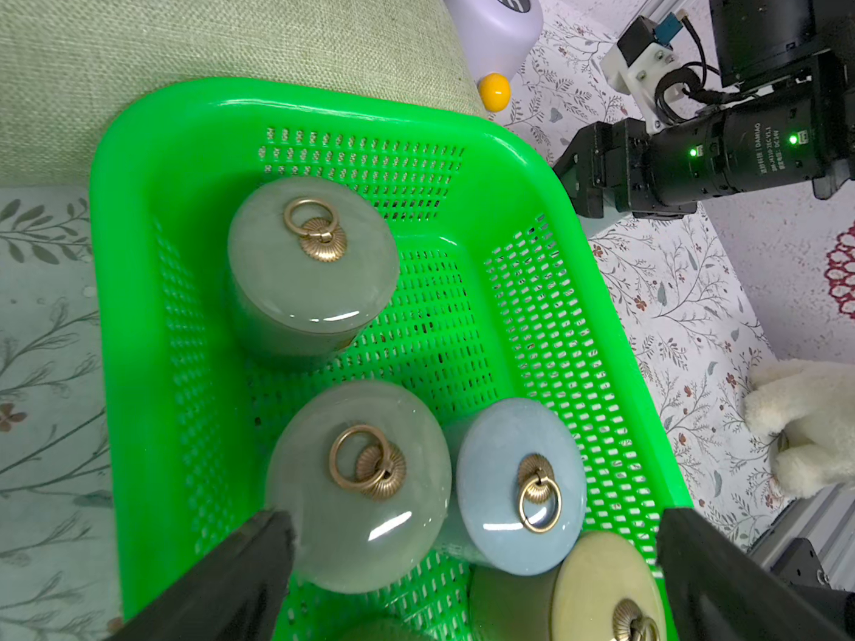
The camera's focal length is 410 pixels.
**Question:** Depth to the pale green tea canister located at (313, 259), please.
**Answer:** 18.3 cm.

**Question:** How far is it from the fingertips to the bright green basket located at (499, 322)?
**Answer:** 24.7 cm.

**Question:** up/down in my cam frame to face the pale green tea canister located at (313, 259)
**Answer:** Up.

**Question:** Would a move to the left bring the gripper in line with the pale green tea canister located at (313, 259)? Reply YES or NO.
**Answer:** YES.

